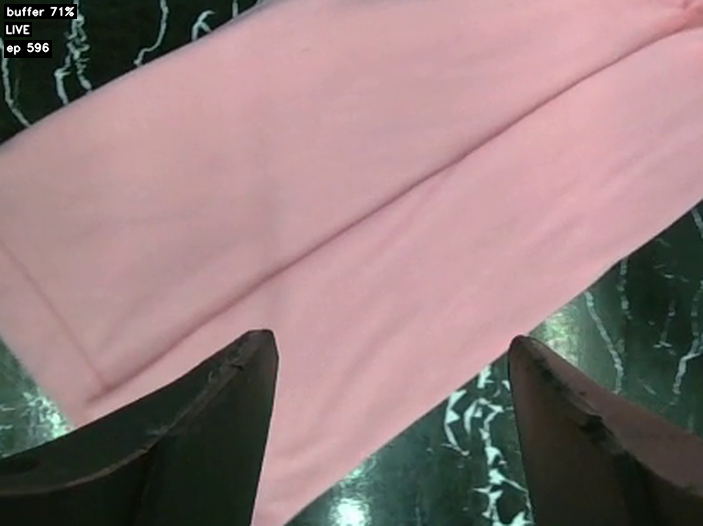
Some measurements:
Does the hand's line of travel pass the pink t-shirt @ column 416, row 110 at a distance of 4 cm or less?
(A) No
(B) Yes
A
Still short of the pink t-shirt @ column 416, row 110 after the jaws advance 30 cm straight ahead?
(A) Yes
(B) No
B
